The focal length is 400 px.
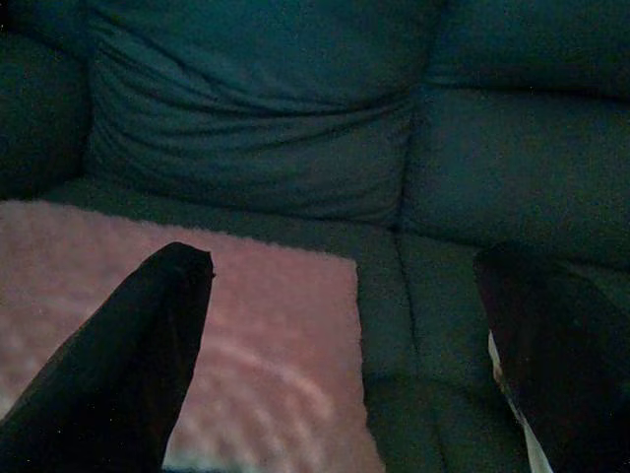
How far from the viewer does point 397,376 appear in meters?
0.41

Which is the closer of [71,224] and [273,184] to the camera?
[71,224]

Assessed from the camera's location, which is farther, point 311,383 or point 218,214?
point 218,214

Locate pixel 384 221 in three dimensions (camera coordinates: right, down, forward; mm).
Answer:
(114, -20, 639)

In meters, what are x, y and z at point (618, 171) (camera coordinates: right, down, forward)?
(0.445, -0.090, 0.577)

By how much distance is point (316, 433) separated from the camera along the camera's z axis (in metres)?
0.27

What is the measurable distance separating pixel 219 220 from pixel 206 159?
9.0 centimetres

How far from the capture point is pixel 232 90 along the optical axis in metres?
0.55

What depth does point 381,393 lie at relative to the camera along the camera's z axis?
1.284 feet

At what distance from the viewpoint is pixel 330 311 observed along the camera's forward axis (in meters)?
0.36

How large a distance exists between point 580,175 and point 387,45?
338 mm

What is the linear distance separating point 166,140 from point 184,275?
542mm

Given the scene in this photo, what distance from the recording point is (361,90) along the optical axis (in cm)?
56.5

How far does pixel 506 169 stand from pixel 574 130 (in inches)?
4.36

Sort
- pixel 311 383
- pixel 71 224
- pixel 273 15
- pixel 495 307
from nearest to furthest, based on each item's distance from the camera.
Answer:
1. pixel 495 307
2. pixel 311 383
3. pixel 71 224
4. pixel 273 15

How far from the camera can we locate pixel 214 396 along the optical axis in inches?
10.72

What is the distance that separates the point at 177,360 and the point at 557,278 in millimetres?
76

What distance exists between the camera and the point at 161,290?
0.242 feet

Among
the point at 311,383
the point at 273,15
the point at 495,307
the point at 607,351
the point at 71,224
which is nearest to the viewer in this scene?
the point at 607,351

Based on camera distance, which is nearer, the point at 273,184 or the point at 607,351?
the point at 607,351

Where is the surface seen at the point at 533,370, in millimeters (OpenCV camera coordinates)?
(42, 26, 76)

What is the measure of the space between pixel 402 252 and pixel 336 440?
360 mm

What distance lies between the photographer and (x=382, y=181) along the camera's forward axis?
615mm
